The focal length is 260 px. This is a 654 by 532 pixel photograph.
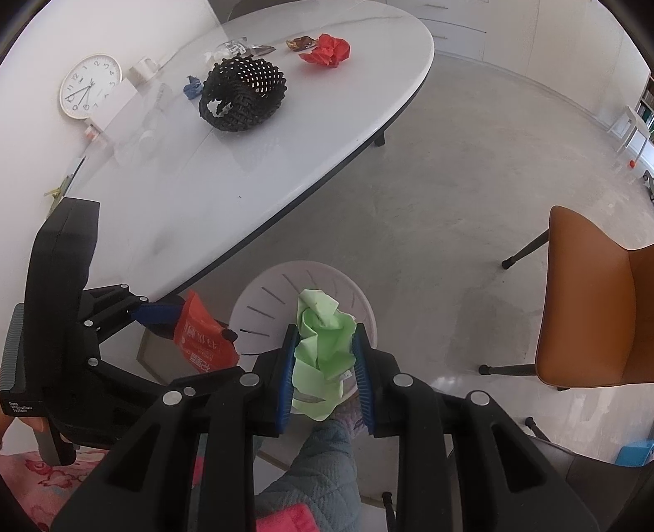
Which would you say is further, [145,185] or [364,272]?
[364,272]

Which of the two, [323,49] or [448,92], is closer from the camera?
[323,49]

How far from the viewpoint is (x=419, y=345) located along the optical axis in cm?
83.4

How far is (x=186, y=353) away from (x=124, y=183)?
326 mm

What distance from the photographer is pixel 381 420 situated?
0.064 meters

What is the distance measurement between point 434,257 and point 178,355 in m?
1.193

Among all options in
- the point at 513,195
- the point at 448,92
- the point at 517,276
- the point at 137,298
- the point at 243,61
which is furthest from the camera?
the point at 448,92

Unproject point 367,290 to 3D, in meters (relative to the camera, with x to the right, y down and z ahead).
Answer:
(0.151, 0.091, 0.937)

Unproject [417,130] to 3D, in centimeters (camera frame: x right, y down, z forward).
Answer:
(47.6, -71.2, 115.0)

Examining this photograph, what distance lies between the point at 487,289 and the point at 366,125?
870 millimetres

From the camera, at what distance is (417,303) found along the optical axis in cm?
88.3

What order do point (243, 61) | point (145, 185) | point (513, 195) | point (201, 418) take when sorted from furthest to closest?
point (513, 195), point (145, 185), point (243, 61), point (201, 418)

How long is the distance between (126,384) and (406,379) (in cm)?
13.4

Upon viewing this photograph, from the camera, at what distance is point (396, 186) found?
3.471 ft

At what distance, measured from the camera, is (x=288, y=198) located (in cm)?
21.3

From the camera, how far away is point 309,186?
0.216 meters

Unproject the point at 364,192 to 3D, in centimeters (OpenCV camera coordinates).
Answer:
(16.6, -32.1, 107.9)

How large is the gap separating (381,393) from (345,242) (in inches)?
37.61

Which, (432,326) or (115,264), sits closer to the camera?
(115,264)

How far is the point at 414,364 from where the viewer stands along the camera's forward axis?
81.5 cm

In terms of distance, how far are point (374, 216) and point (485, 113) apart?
1.056 metres

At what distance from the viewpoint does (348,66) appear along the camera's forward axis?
0.905ft

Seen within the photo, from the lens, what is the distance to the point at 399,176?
1072 millimetres
